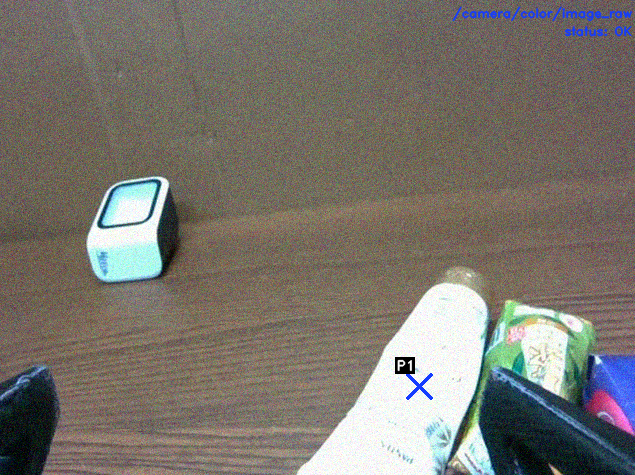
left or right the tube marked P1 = Right
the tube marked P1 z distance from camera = 26.8 cm
